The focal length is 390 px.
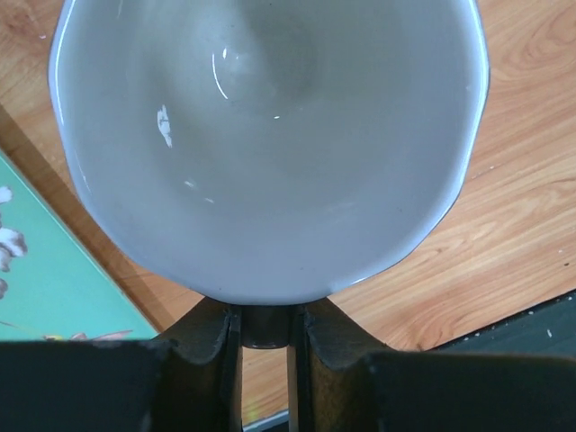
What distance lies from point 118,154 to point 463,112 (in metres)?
0.074

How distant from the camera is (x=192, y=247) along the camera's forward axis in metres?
0.091

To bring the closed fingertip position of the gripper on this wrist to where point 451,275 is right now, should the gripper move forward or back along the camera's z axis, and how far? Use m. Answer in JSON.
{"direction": "forward", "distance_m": 0.098}

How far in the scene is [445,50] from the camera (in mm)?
78

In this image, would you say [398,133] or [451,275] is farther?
[451,275]

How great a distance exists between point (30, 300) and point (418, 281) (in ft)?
0.763

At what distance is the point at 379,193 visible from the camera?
9.4cm

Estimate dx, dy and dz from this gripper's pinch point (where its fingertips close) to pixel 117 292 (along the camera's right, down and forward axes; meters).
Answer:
(-0.092, 0.025, 0.073)

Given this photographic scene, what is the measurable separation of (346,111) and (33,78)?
0.146 metres

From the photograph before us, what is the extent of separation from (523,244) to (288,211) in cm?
20.2

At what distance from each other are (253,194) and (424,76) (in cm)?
4.8

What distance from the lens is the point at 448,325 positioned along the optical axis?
0.268 m

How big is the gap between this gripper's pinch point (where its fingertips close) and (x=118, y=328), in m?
0.141

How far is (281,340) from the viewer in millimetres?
106

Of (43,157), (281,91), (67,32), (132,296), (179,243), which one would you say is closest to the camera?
(67,32)

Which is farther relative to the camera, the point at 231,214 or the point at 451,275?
the point at 451,275

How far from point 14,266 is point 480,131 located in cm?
25.7

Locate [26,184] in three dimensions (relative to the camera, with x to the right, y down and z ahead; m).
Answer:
(-0.129, -0.016, 0.186)

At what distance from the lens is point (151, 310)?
0.237m

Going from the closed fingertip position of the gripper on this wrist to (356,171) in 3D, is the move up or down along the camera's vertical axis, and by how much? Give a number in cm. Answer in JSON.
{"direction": "up", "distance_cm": 3.0}

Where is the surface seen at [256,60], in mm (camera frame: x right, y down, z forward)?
(-9, -44, 111)

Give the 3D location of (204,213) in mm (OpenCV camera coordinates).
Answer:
(-21, -1, 95)

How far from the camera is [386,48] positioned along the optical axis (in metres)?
0.090

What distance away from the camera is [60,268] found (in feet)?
0.690

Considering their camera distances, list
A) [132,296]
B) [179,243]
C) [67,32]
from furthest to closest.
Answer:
[132,296]
[179,243]
[67,32]

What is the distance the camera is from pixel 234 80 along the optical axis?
110 mm
